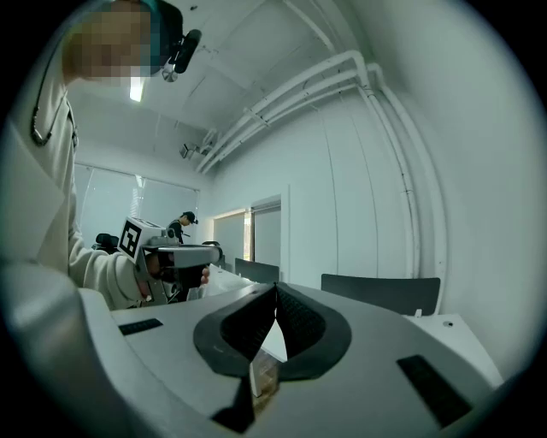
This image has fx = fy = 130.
What distance is pixel column 239, row 235 from the camera at (cm)? Return JSON. -> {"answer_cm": 209}
Pixel column 201, row 239 or pixel column 161, row 246, farther from camera? Return JSON. -> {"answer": "pixel column 201, row 239"}
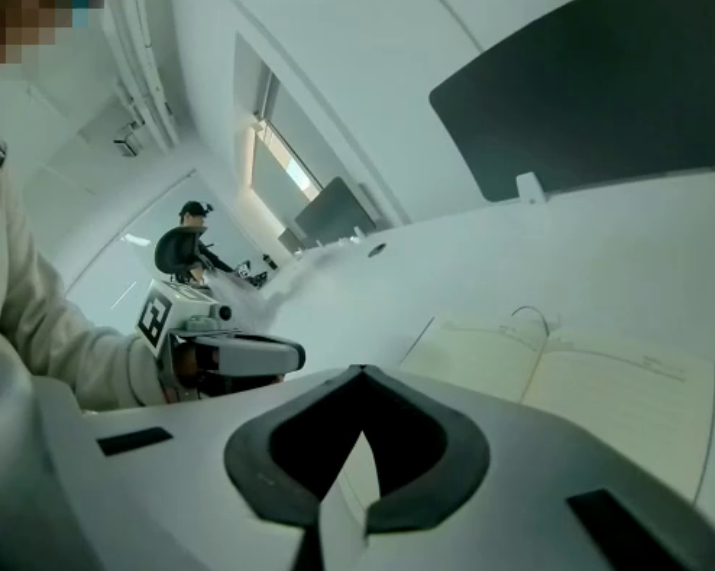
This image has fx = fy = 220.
What distance is pixel column 252, row 320 from the camera at (cm)? Return JSON. -> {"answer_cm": 88}
Pixel column 196, row 101 or pixel column 445, row 337, farther from camera? Return JSON. -> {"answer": "pixel column 196, row 101"}
